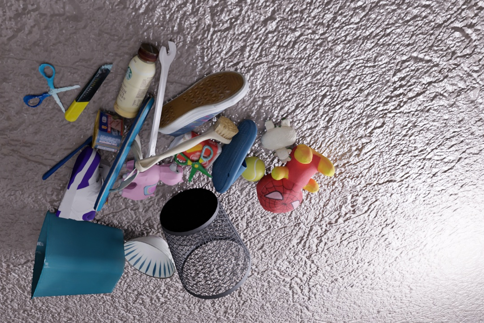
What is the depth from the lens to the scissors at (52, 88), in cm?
89.3
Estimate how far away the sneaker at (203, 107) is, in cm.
92.5
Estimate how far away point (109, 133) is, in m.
0.90
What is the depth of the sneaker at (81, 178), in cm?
102.0
